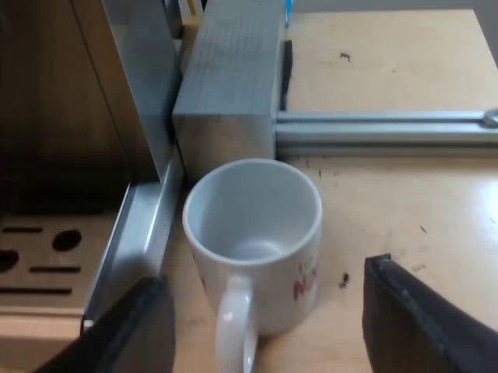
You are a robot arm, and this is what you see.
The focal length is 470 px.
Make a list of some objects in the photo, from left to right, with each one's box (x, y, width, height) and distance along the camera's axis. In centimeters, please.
- metal coffee machine: [0, 0, 184, 370]; 35.5 cm
- metal rectangular bar: [83, 146, 101, 181]; 31.8 cm
- metal rectangular bar: [174, 0, 111, 180]; 36.6 cm
- white mug: [183, 159, 139, 214]; 35.1 cm
- metal rail: [276, 110, 222, 46]; 40.4 cm

